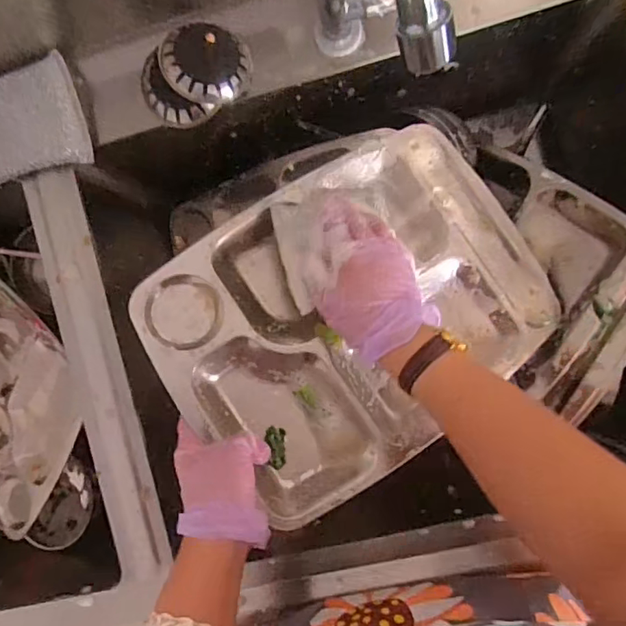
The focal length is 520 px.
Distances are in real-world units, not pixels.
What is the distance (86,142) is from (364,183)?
255 millimetres

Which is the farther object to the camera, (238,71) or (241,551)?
(238,71)

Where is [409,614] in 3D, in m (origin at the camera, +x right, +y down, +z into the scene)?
(0.068, 0.214, 0.372)

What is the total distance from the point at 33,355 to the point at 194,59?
0.392 metres

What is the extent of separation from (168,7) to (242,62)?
8.2 centimetres

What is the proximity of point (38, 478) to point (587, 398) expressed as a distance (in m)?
0.595

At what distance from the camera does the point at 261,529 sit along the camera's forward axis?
15.23 inches

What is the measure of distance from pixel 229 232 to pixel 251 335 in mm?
90

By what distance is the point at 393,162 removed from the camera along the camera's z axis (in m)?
0.488

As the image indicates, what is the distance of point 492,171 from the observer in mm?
535

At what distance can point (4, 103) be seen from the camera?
46.7 cm

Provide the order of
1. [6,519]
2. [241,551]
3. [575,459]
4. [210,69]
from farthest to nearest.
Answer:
1. [6,519]
2. [210,69]
3. [241,551]
4. [575,459]

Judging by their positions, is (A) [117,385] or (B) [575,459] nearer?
(B) [575,459]

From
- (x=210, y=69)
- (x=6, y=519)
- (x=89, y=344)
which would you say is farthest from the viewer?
(x=6, y=519)

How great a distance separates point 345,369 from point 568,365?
0.202 metres

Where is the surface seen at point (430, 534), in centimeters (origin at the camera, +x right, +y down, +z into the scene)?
(10.4, 19.6, 46.4)

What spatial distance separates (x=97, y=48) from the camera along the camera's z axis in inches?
18.70

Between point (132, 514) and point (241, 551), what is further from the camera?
point (132, 514)

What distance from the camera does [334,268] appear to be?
42.3 centimetres

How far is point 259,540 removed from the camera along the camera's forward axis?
38.2 cm

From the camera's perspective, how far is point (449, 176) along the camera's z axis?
0.497 m

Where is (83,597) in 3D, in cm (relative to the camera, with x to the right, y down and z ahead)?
(-21.9, 27.1, 49.9)

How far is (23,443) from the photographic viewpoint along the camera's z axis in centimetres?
62.4
